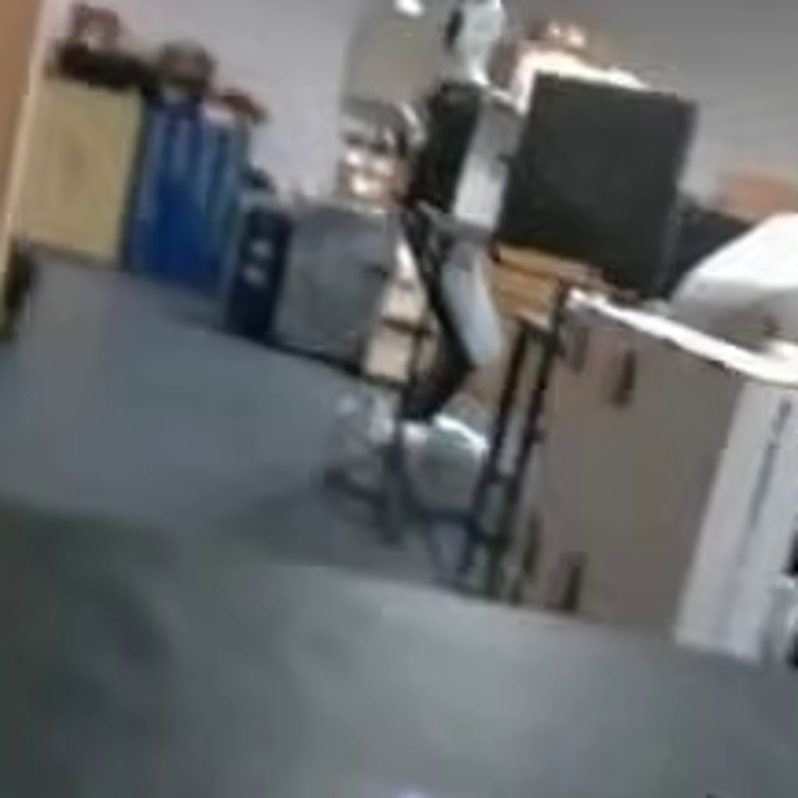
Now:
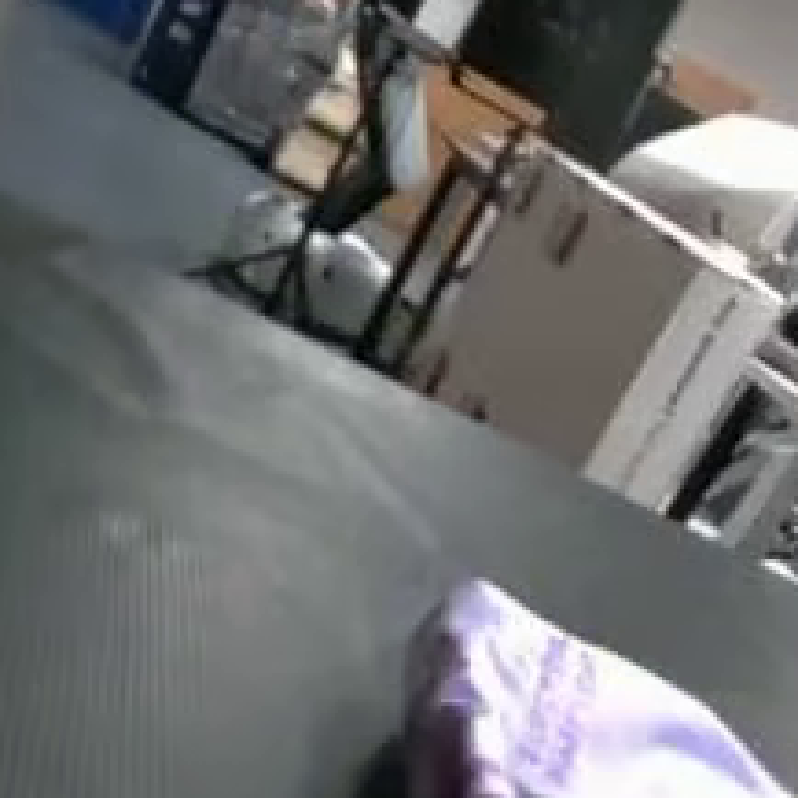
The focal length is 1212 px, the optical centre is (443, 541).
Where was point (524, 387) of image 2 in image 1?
[610, 536]
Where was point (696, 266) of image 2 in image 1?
[742, 381]
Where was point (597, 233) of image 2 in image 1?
[648, 370]
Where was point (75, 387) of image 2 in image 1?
[71, 678]
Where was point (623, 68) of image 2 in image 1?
[647, 207]
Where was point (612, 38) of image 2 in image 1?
[630, 184]
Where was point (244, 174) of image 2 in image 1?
[337, 386]
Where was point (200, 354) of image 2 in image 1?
[200, 613]
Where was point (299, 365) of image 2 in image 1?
[304, 597]
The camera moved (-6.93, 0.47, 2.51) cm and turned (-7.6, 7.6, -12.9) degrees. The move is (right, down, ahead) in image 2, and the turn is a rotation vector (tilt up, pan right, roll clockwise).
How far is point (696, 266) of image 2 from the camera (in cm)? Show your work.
Match in image 1: (742, 381)
Lens distortion: small
With the camera's turn undone = (742, 381) rotated by (7.6, -7.6, 12.9) degrees = (628, 275)
Parallax in x = 628 - 696 = -68 px
Pixels from centre = 628 - 443 = 185 px
Depth = (focal length * move right - pixels from centre * move ahead) / parallax = (1212 * (-6.93) - 185 * 2.51) / (-68) = (-8399.16 - 464.35) / (-68) = -8863.51 / (-68) = 130.3 cm
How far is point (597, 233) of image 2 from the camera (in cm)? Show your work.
Match in image 1: (648, 370)
Lens distortion: small
With the camera's turn undone = (648, 370) rotated by (7.6, -7.6, 12.9) degrees = (541, 240)
Parallax in x = 541 - 597 = -56 px
Pixels from centre = 541 - 443 = 98 px
Depth = (focal length * move right - pixels from centre * move ahead) / parallax = (1212 * (-6.93) - 98 * 2.51) / (-56) = (-8399.16 - 245.98) / (-56) = -8645.14 / (-56) = 154.4 cm
